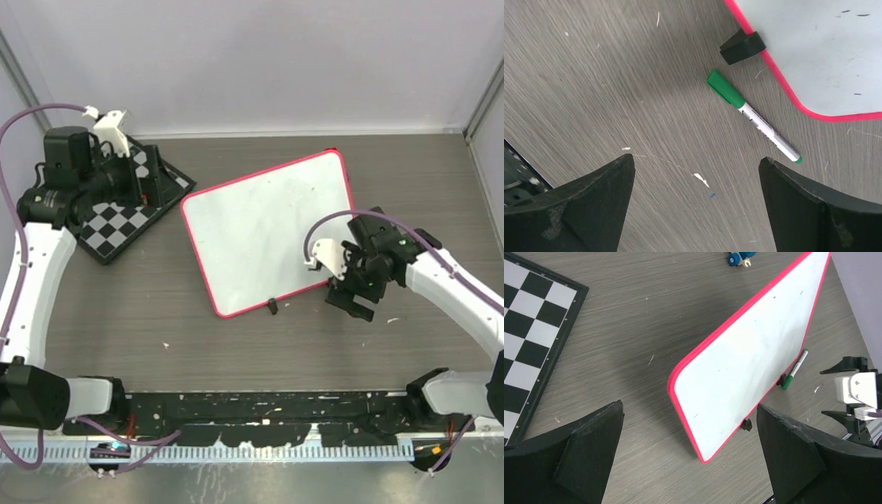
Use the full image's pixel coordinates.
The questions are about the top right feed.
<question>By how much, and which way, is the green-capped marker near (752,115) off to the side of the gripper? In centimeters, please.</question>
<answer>5.1 centimeters to the right</answer>
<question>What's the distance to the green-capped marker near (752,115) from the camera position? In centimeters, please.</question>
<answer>21.4 centimeters</answer>
